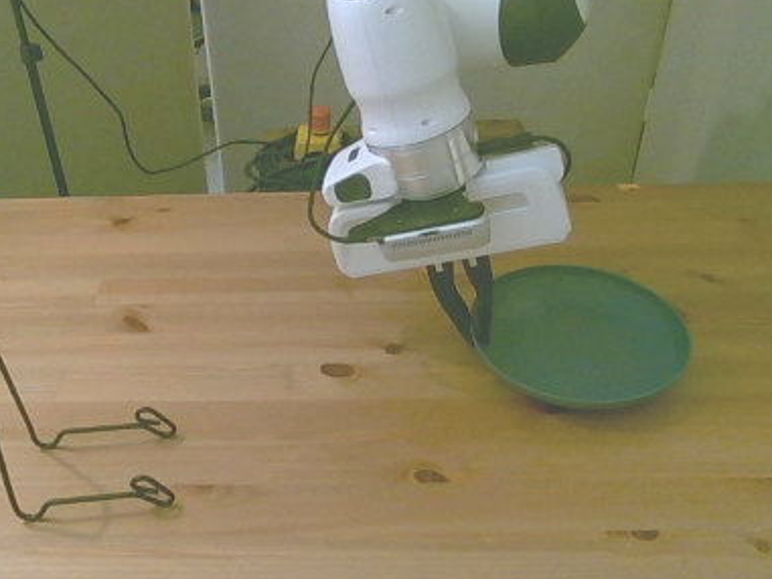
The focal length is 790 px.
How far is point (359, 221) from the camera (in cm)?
67.1
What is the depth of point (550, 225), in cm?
63.2
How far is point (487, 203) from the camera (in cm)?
63.6
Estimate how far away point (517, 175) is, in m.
0.615
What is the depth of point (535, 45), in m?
0.597
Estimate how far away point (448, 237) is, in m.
0.658
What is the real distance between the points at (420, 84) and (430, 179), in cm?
7.5
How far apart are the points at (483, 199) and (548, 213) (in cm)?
5.1
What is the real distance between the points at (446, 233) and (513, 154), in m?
0.084
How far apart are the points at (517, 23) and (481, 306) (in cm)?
24.3
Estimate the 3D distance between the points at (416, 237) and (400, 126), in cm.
11.3
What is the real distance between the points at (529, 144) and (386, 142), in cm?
11.3
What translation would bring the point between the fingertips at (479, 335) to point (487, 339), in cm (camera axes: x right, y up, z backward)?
0.4, -0.2, 1.3
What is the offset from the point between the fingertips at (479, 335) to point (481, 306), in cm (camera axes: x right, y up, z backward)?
-0.5, 2.8, 3.1
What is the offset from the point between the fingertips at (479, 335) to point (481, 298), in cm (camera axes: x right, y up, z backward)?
-0.6, 3.6, 3.5
